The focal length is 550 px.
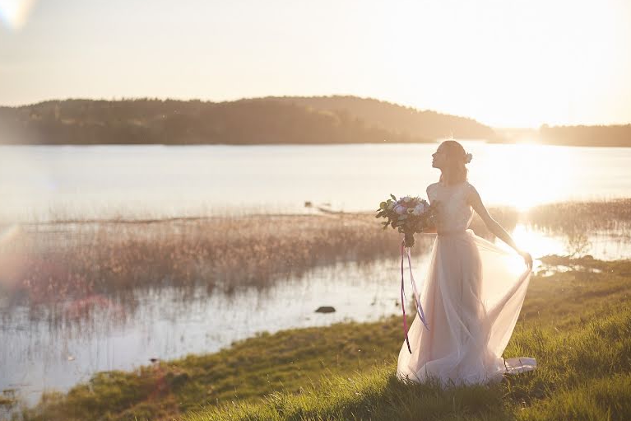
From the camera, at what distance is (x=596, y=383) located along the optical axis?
229 inches

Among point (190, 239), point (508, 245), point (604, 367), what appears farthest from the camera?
point (190, 239)

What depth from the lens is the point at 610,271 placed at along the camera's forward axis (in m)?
19.7

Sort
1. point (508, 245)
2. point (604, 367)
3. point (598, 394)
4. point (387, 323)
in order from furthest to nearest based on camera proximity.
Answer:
point (387, 323)
point (508, 245)
point (604, 367)
point (598, 394)

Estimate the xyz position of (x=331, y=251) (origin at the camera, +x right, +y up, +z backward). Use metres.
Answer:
(0.86, -2.18, -29.14)

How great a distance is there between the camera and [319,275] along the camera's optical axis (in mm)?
24932

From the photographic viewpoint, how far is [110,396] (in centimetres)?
1303

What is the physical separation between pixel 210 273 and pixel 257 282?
2.38m

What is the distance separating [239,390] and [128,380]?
3.08m

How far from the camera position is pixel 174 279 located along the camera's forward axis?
23464 mm

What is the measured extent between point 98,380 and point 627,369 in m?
12.1

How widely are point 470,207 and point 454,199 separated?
0.29 m

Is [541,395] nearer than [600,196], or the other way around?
[541,395]

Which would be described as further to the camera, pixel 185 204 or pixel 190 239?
pixel 185 204

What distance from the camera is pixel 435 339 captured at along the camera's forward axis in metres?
7.06

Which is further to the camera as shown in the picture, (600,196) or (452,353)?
(600,196)

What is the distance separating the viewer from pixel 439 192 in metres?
7.36

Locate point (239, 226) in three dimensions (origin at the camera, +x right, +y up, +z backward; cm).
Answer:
(-486, -101, -3520)

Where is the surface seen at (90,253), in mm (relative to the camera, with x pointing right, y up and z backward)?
(-11028, -2097, -26544)

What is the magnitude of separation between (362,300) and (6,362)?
1208cm

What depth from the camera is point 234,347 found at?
1614 centimetres

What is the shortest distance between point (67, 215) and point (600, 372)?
4295 cm

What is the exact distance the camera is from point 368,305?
66.7 feet
